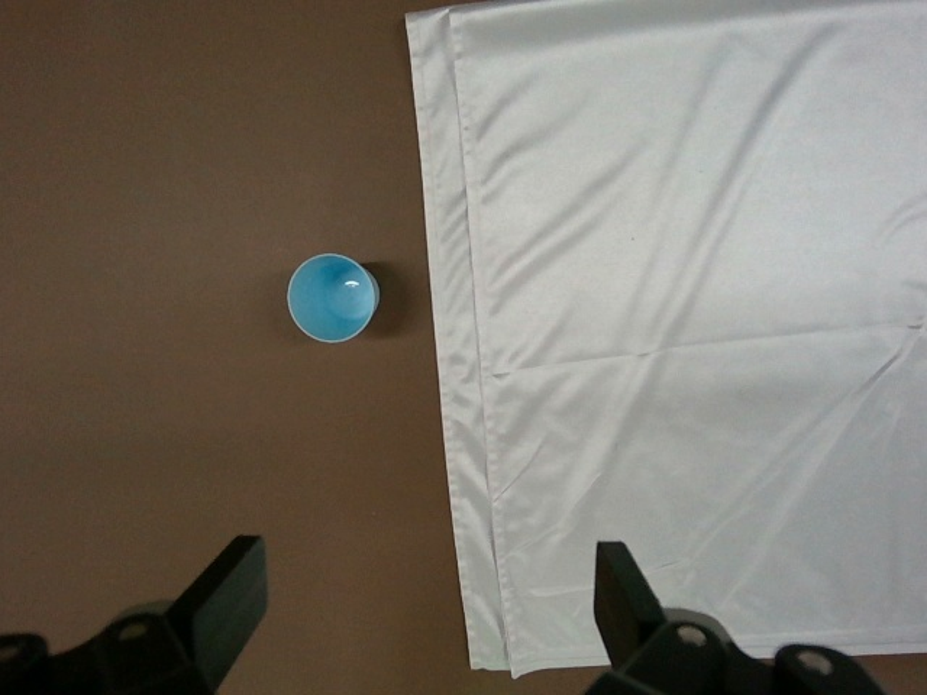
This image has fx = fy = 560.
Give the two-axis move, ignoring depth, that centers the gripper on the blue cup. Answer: left by 12.5 cm / up by 8.5 cm
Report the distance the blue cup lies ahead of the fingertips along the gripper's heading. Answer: 41.0 cm
